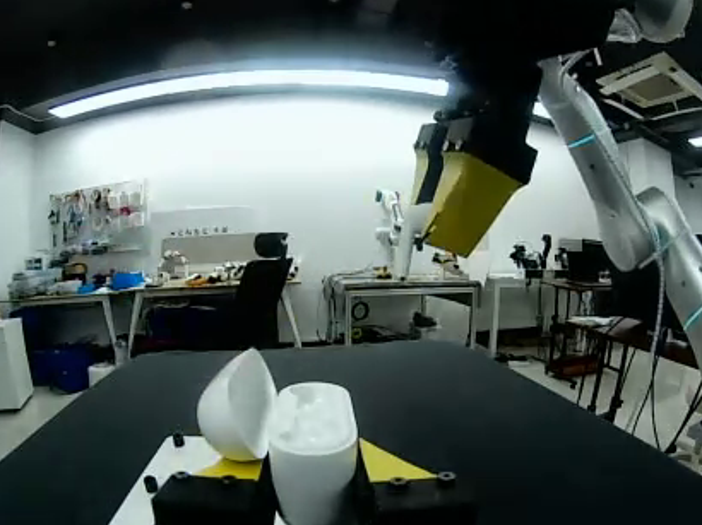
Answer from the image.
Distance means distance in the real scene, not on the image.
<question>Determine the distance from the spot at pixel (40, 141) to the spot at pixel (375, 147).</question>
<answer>11.7 ft</answer>
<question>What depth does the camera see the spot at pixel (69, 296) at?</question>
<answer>7.3 ft</answer>
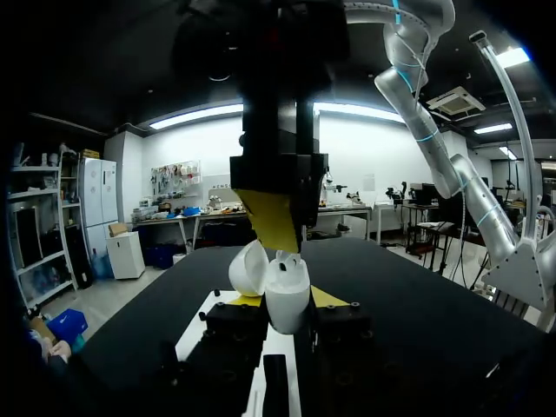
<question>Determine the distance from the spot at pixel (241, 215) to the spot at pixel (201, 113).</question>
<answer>6.2 ft</answer>
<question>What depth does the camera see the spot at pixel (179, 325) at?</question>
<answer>0.7 ft</answer>
